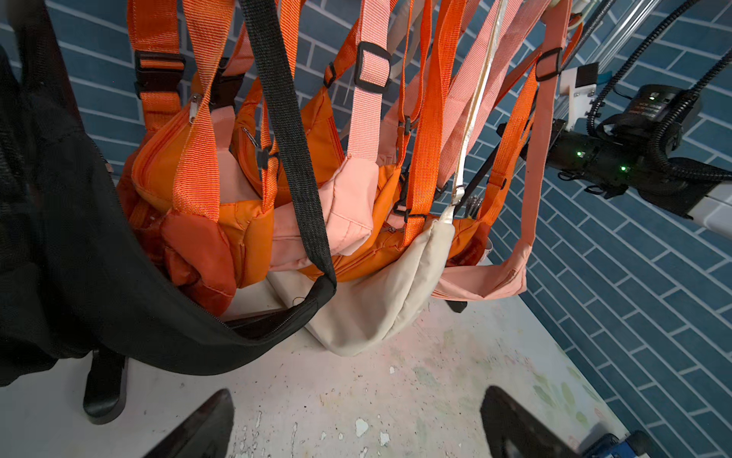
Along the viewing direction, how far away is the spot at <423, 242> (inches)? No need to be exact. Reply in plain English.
The camera is 12 inches from the spot at <423, 242>.
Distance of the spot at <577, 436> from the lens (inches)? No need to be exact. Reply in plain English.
Approximately 19 inches.
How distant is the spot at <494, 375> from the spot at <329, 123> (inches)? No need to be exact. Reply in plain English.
About 21 inches, straight-line.
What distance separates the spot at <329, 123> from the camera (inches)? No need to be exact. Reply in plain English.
Maybe 15 inches.
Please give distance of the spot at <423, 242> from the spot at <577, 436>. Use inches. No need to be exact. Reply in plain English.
Around 21 inches.
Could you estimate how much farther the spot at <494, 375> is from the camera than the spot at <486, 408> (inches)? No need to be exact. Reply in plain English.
About 16 inches further away.
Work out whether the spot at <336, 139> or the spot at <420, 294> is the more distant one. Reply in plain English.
The spot at <336, 139>, I'd say.
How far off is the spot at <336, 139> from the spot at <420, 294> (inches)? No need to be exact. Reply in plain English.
I get 9 inches.
